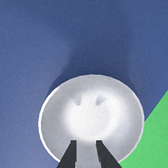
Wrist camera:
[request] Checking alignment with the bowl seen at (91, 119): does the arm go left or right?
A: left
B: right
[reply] B
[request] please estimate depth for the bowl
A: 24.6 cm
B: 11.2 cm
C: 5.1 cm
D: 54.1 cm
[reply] A
